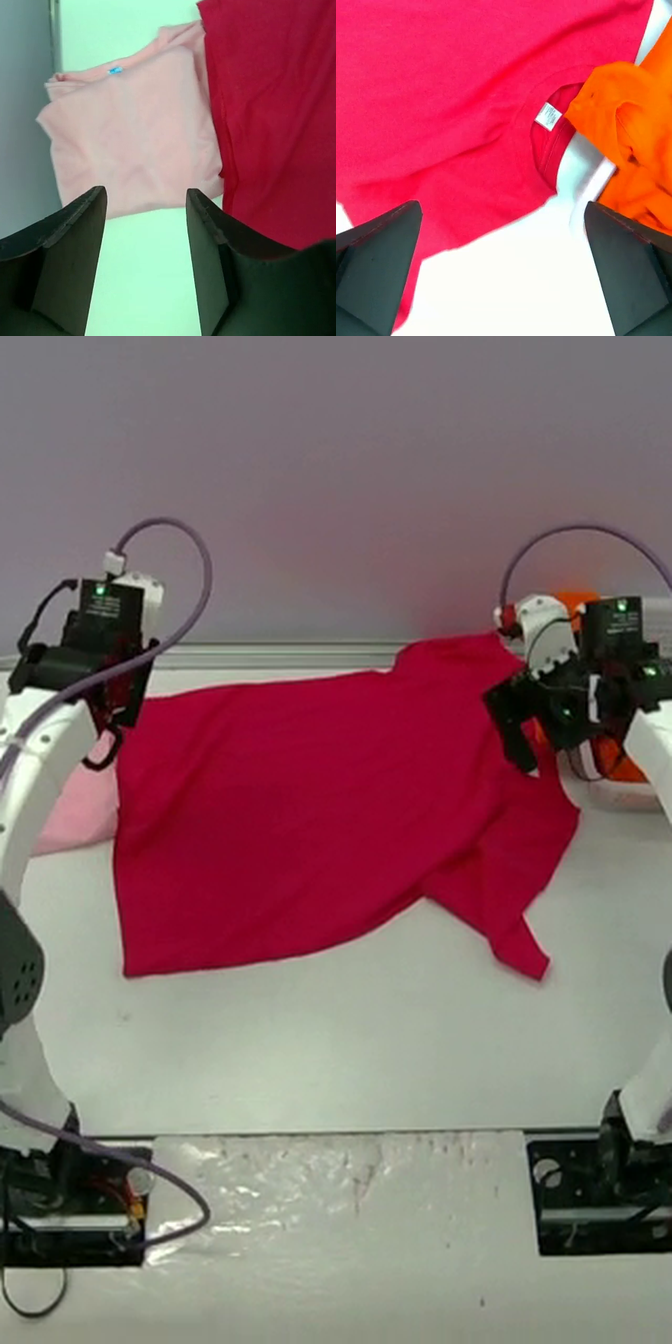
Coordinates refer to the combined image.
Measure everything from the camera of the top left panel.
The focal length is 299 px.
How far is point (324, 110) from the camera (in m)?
0.296
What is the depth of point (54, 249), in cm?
7.8
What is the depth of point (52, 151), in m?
0.422
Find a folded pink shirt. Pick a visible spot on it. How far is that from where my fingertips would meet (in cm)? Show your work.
Where the fingertips would meet: at (146, 191), depth ≈ 14.9 cm
Folded pink shirt: at (136, 130), depth ≈ 37.8 cm
Ahead = object depth − fingertip depth = 37.8 − 14.9 = 22.9 cm
Right of the fingertips ≈ -2.0 cm
Down from the fingertips ≈ -5.2 cm
Distance = √(ahead² + right² + down²) = √(22.9² + (-2.0)² + (-5.2)²) = 23.6 cm
